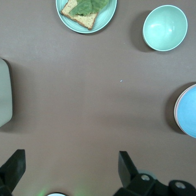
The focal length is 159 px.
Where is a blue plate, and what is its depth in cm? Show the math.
Pixel: (195, 111)
Opposite edges: (192, 85), (192, 137)
Size in the image = 137 - 85 = 52 px
Actual size: about 18.8 cm
Distance from the camera = focal length * actual size / size in the image = 159 * 18.8 / 52 = 57.5 cm
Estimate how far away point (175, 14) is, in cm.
50.1
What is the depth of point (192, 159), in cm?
62.6
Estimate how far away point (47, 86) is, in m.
0.597
